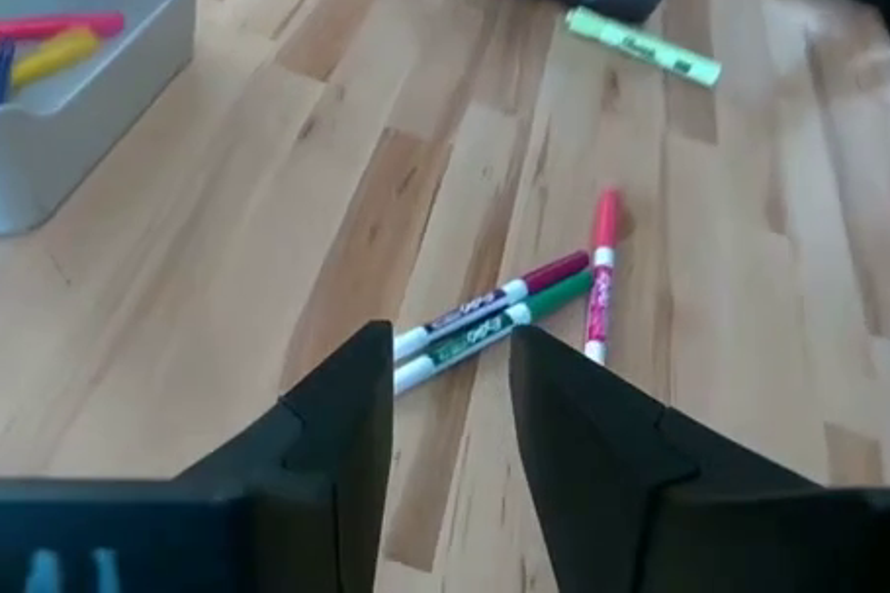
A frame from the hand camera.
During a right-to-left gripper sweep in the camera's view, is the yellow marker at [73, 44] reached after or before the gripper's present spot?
after
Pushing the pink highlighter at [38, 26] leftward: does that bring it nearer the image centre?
no
